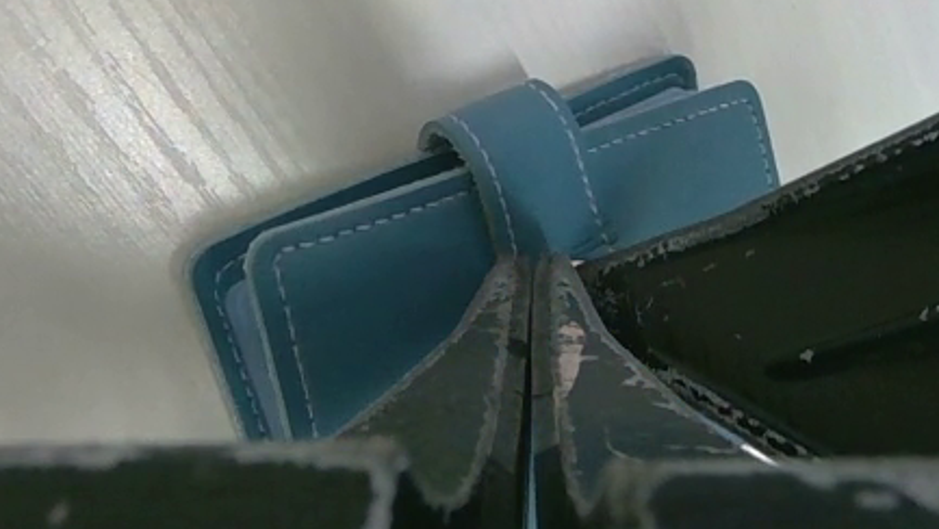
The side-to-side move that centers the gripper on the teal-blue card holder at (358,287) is 1 inch to the left.
